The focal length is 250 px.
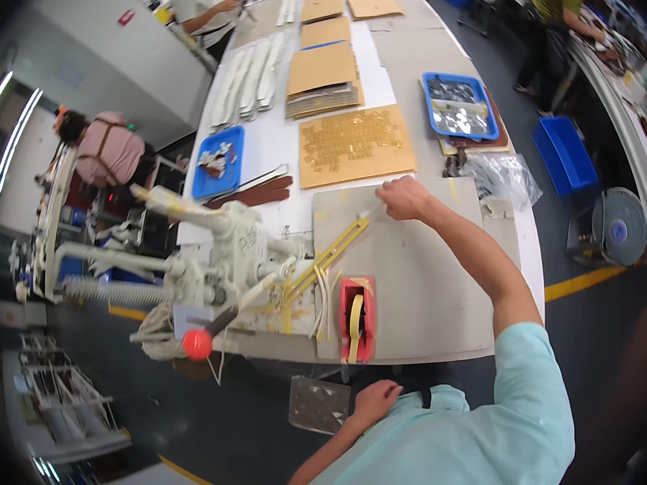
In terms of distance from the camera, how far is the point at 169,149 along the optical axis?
164.8 cm

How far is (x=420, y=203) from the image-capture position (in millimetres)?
462

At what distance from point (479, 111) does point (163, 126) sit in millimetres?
1906

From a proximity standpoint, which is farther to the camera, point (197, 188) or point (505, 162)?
point (197, 188)

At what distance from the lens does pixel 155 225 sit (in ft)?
5.356

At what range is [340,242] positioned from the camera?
0.626 meters

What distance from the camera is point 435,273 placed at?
54.5 cm

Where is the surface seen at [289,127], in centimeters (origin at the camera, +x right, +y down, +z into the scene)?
(-12.3, -40.4, 80.5)

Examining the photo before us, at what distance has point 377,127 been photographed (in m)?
0.720

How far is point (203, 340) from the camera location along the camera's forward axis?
9.13 inches

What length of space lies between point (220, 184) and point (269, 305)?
1.556ft

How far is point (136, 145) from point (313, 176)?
1.142 meters

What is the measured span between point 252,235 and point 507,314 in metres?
0.457

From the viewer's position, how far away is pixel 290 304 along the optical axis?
0.632 metres

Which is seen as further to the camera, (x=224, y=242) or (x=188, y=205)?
(x=224, y=242)

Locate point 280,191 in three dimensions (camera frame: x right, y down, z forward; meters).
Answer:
(-0.137, -0.161, 0.763)

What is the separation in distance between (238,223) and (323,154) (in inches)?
16.56

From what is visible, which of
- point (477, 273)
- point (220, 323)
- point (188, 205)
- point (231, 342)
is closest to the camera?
point (220, 323)

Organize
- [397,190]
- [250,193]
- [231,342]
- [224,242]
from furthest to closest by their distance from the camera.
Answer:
[250,193]
[231,342]
[397,190]
[224,242]

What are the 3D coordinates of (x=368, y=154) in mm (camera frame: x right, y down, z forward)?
(134, -266, 709)

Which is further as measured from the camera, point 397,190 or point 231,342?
point 231,342

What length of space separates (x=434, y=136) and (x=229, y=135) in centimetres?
72.4

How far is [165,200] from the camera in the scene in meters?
0.279
